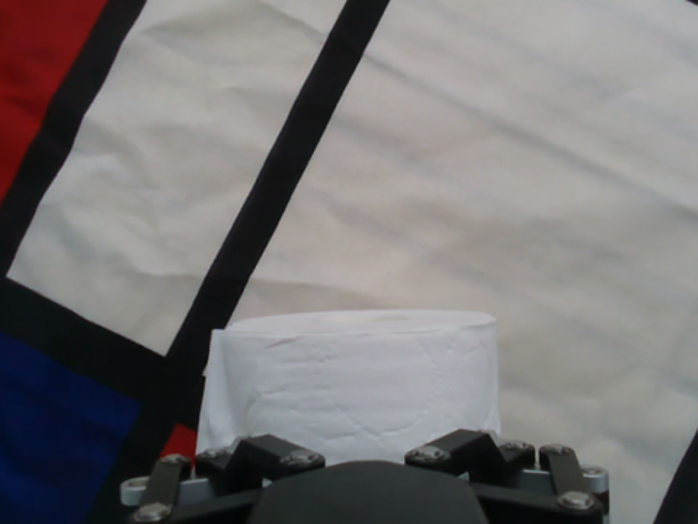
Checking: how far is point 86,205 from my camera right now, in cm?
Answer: 35.7 cm
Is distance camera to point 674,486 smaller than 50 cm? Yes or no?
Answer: yes
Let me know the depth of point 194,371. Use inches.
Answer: 13.8 in
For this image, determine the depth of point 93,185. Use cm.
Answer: 35.7 cm
